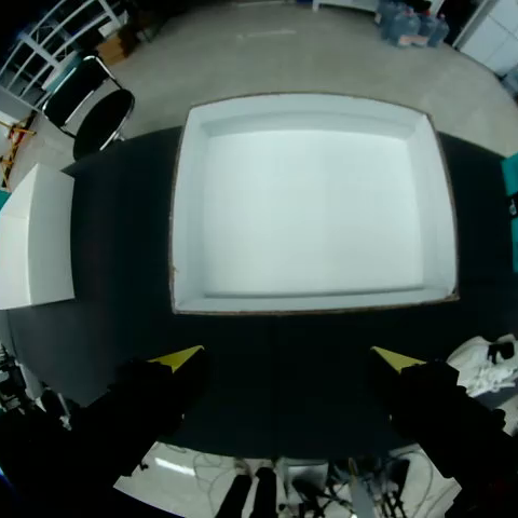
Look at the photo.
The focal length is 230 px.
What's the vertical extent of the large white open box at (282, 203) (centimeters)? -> I'd say 8.6 centimetres.
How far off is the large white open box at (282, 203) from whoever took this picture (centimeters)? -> Estimated at 34.7 centimetres.
